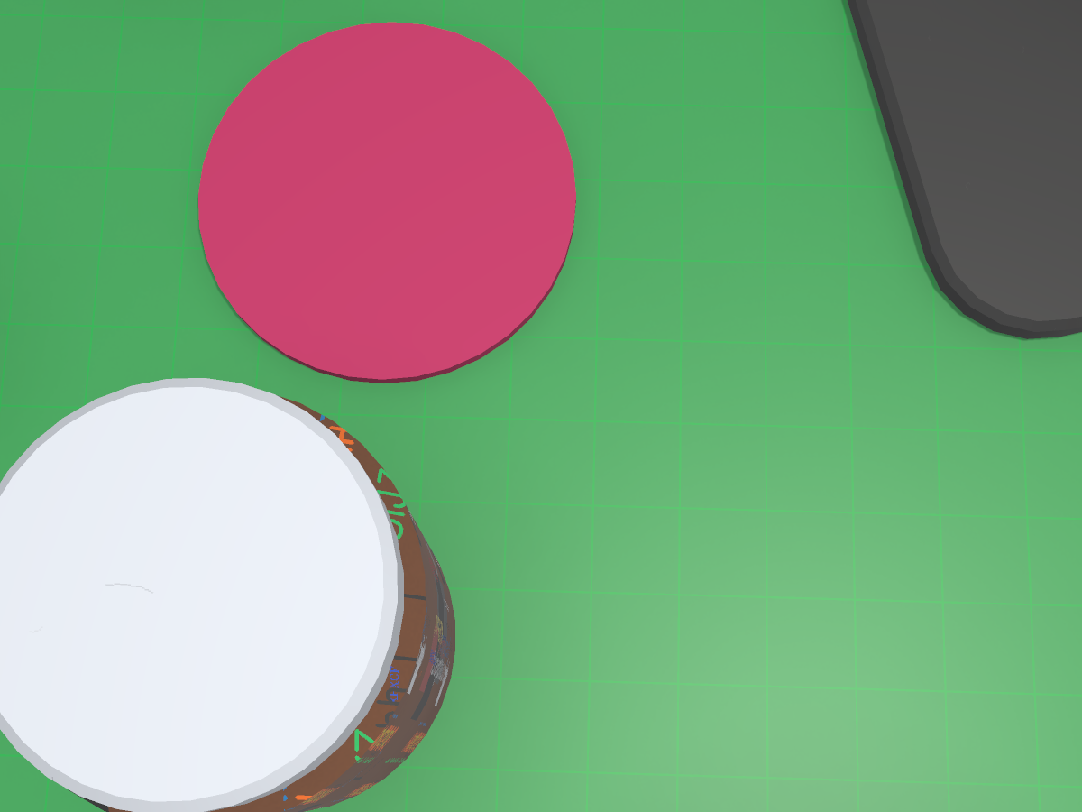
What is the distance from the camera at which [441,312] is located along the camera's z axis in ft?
1.183

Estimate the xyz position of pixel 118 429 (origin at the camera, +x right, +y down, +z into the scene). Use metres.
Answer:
(-0.068, 0.004, 0.247)

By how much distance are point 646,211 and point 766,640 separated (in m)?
0.105

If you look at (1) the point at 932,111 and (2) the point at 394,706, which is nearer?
(2) the point at 394,706

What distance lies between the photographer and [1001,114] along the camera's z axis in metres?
0.364

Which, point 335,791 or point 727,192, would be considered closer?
point 335,791

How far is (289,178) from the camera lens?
0.368 metres

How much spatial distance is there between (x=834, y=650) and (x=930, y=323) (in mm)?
81

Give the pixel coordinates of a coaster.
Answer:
[387,202]

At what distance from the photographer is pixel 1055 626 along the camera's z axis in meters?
0.347

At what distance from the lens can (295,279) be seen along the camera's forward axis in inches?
14.27

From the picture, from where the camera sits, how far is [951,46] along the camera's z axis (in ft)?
1.209

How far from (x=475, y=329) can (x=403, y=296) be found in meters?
0.019

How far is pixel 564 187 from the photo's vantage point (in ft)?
1.205

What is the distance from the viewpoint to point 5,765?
0.342 metres

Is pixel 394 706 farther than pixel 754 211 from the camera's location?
No

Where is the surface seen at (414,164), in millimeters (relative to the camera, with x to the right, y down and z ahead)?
(-30, -58, 369)
